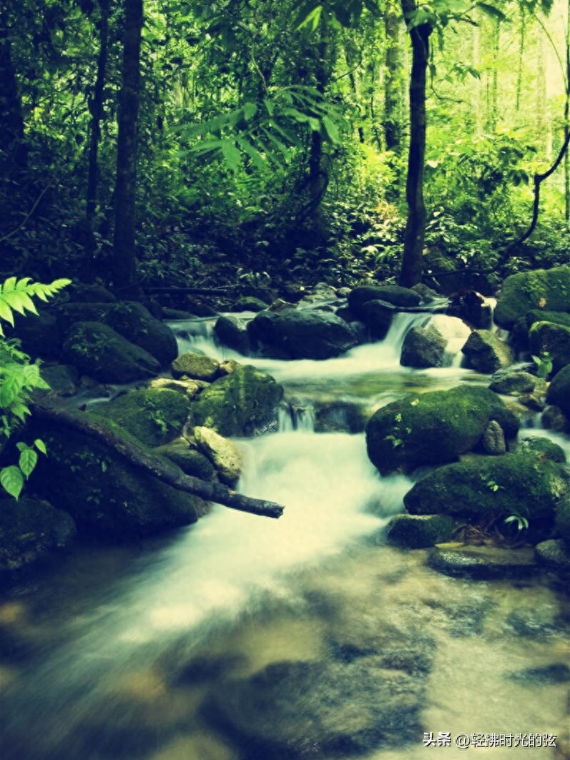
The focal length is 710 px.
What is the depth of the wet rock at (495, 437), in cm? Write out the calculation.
Edge pixels: (494, 420), (494, 455)
Actual span ≈ 34.9 cm
Apparent span = 455 − 420 = 35 px
Distance from the camera = focal length × actual span / apparent span = 710 × 34.9 / 35 = 708.0 cm
